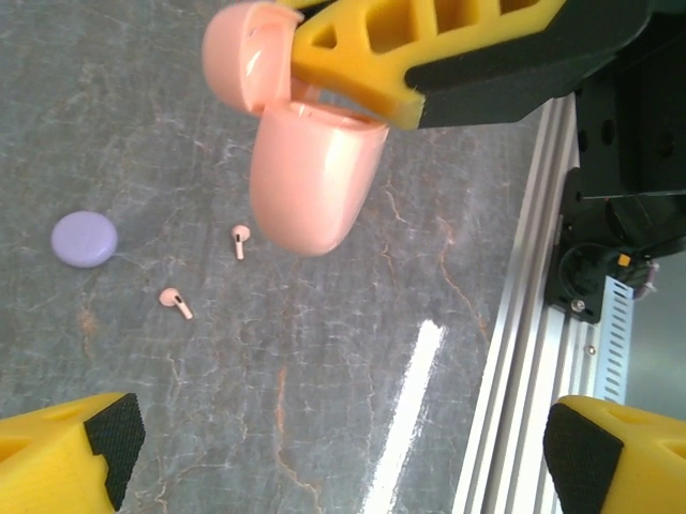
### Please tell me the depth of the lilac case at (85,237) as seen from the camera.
34.8 cm

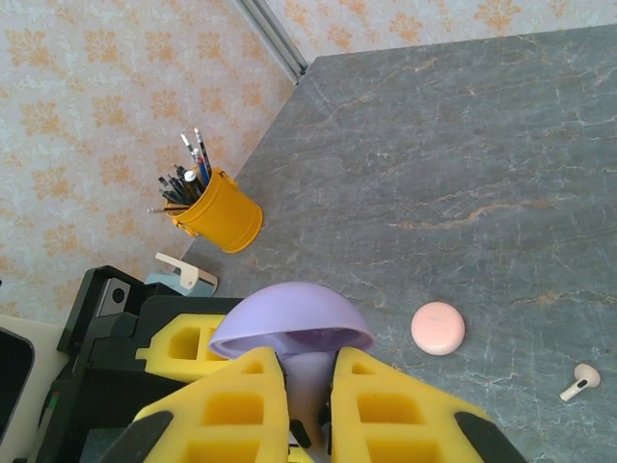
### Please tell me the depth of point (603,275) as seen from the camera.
31.5 cm

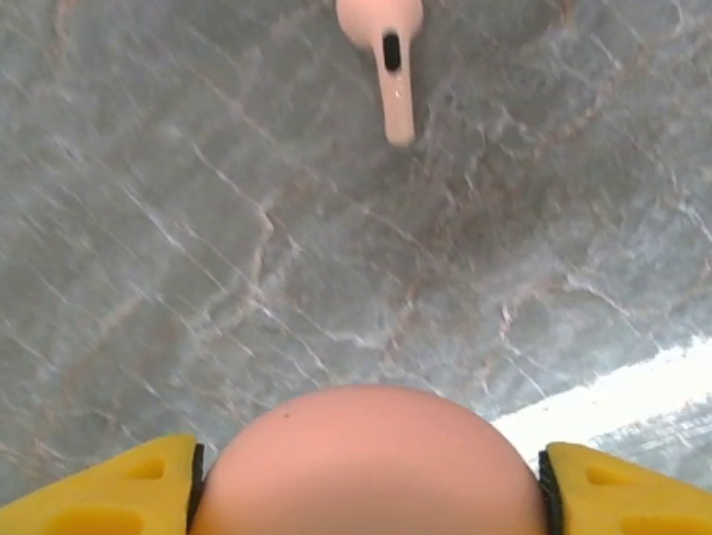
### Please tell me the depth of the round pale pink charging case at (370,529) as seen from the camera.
7.1 cm

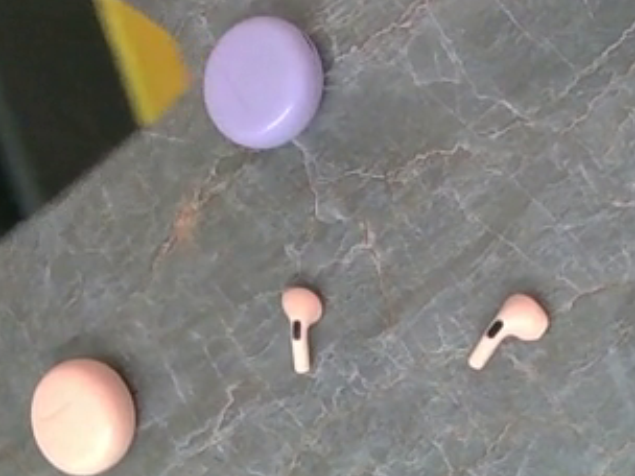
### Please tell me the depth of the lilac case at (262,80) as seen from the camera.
30.4 cm

